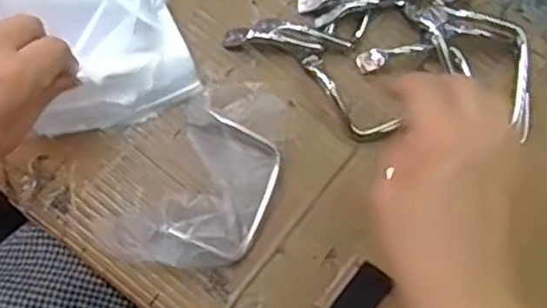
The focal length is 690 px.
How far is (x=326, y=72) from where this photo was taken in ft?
1.596

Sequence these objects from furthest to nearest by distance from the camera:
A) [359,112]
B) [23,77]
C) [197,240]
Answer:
[359,112] > [197,240] > [23,77]

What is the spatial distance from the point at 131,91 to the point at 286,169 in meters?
0.116

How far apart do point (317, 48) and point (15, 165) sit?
8.81 inches

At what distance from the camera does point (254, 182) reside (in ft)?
1.514

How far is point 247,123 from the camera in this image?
462 millimetres

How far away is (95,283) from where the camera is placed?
0.506 metres

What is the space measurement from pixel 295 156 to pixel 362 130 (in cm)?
4.9

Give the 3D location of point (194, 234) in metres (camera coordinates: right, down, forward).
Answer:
(-0.050, 0.050, 0.430)

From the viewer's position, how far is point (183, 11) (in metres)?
0.489

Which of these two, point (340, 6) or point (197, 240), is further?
point (340, 6)

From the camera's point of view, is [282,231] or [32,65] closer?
[32,65]

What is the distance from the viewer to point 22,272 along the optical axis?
1.658 ft

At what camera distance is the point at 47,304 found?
496 mm

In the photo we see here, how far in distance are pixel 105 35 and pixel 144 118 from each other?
6.6 centimetres

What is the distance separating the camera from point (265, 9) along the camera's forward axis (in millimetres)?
495

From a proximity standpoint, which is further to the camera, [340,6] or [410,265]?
[340,6]

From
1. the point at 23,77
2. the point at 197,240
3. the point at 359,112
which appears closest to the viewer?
the point at 23,77

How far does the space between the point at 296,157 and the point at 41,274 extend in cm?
21.1

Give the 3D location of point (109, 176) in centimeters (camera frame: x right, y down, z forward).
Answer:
(-11.1, 1.5, 45.7)

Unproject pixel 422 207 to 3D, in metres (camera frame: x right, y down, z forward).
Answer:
(0.073, 0.026, 0.344)

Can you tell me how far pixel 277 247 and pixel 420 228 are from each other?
0.448 feet

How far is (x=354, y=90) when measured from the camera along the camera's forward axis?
1.601ft
